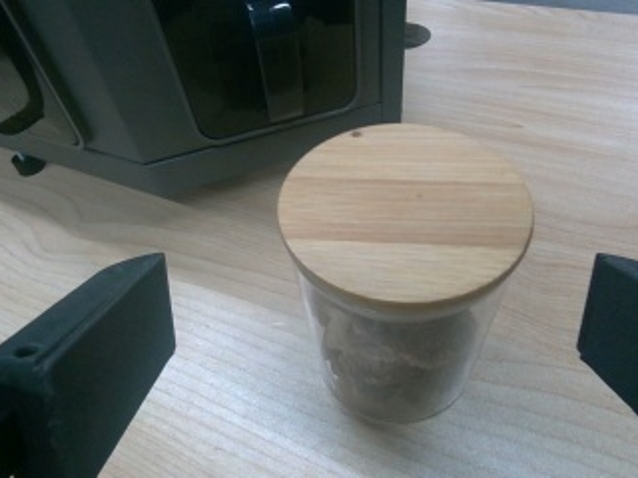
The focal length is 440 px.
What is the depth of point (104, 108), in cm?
17.3
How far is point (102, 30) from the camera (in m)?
0.150
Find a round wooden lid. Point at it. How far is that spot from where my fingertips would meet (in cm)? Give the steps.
Where the fingertips would meet: pixel (370, 264), depth ≈ 11.2 cm
Round wooden lid: pixel (405, 208), depth ≈ 10.4 cm
Ahead = object depth − fingertip depth = 10.4 − 11.2 = -0.8 cm
Right of the fingertips ≈ 0.8 cm
Down from the fingertips ≈ -1.4 cm
Total distance = √(ahead² + right² + down²) = √((-0.8)² + 0.8² + (-1.4)²) = 1.8 cm
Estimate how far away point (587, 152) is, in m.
0.225
